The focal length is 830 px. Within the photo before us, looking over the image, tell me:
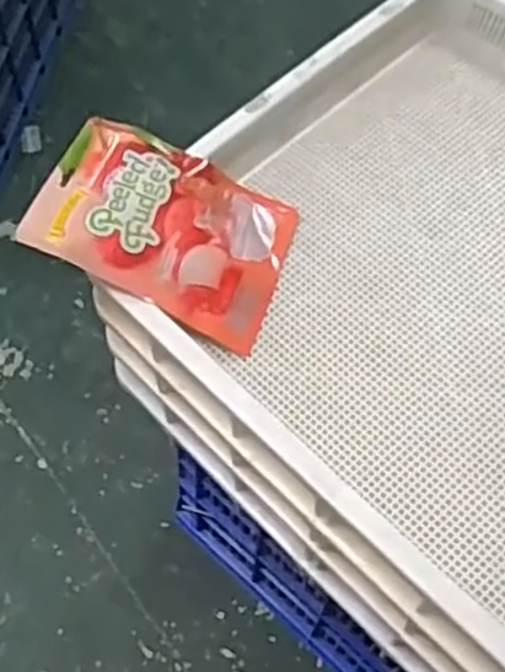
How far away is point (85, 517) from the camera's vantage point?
1274 mm

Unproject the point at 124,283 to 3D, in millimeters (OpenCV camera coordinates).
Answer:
(-108, -41, 695)

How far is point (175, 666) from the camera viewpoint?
1.142m

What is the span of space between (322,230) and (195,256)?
13.3cm

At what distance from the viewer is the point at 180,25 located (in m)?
1.875

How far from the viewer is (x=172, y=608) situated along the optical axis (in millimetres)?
1190

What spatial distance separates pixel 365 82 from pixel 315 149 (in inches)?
3.51

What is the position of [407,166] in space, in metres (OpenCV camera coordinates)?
(0.138, -0.149, 0.830)

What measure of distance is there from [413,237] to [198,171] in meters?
0.203

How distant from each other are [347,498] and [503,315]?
25.9 centimetres

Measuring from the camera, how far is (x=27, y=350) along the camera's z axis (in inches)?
56.82

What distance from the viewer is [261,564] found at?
3.638 feet

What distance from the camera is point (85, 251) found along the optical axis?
689 millimetres

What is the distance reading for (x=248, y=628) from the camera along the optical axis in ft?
3.868

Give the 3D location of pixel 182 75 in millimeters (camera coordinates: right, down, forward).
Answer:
(-154, -518, 1813)

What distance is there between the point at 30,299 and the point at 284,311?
866 millimetres

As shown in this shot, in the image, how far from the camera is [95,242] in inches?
27.25

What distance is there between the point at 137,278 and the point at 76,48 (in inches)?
50.37
